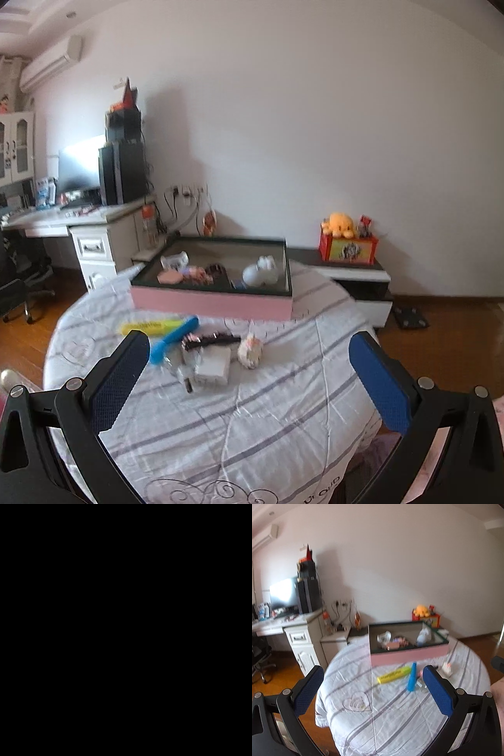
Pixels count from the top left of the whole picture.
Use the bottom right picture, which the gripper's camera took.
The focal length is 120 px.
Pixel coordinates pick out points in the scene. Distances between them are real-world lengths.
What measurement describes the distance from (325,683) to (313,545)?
5.329 ft

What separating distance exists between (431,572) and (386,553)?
2.066 feet

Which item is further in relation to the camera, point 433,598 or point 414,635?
point 433,598

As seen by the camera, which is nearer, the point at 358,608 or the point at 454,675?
the point at 454,675

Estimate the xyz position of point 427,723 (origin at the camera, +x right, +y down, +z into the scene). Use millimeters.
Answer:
(101, 186, 169)

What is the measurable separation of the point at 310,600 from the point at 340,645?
567mm

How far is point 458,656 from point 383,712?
326 mm

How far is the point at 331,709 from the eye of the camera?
21.6cm

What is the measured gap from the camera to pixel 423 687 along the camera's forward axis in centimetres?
26.6

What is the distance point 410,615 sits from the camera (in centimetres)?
152.2

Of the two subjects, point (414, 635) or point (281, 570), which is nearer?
point (414, 635)

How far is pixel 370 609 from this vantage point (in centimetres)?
145.4

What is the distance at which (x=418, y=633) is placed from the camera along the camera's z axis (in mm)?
562

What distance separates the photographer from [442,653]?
377 millimetres

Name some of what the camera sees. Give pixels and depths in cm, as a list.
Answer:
- yellow highlighter [393, 675]: 30.7 cm
- white desk [278, 624]: 89.2 cm

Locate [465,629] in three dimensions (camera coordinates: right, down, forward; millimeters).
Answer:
(1534, -11, 1681)

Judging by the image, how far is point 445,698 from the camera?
62 millimetres

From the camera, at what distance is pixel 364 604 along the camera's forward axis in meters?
1.428
